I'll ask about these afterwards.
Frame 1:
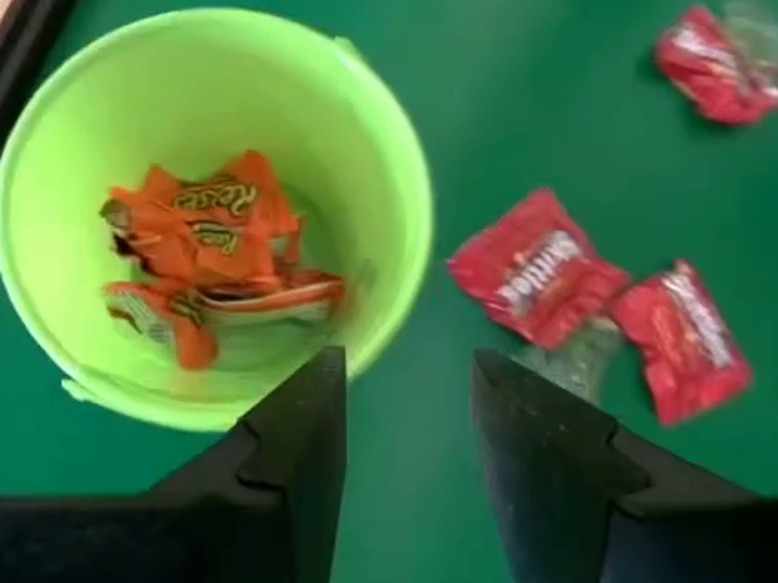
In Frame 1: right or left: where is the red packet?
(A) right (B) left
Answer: (A)
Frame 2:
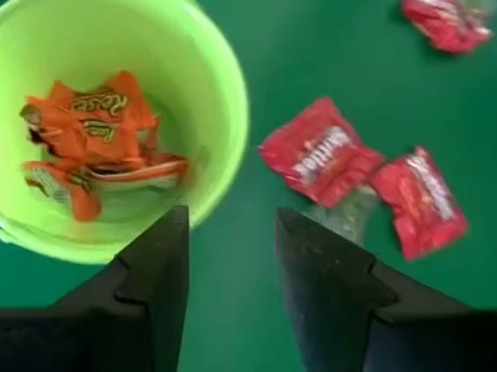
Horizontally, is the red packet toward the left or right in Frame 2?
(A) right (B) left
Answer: (A)
